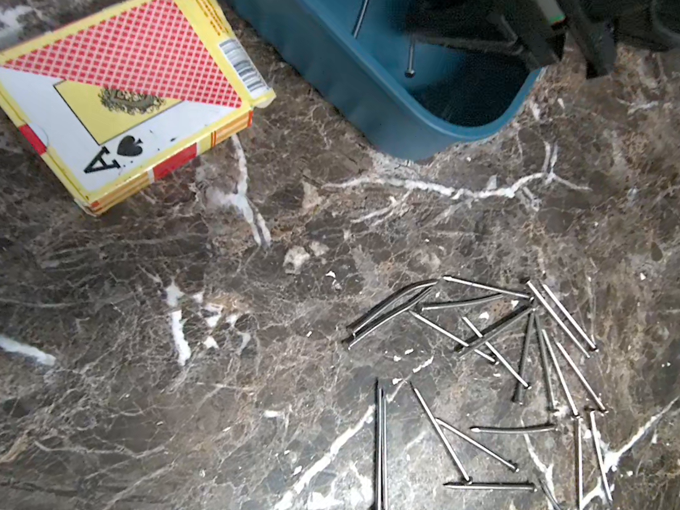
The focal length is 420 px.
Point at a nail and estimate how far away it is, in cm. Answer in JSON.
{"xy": [433, 423], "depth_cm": 26.8}
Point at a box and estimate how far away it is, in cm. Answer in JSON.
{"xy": [125, 91], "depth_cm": 19.1}
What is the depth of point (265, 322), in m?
0.230
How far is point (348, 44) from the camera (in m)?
0.187
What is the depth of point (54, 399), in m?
0.189
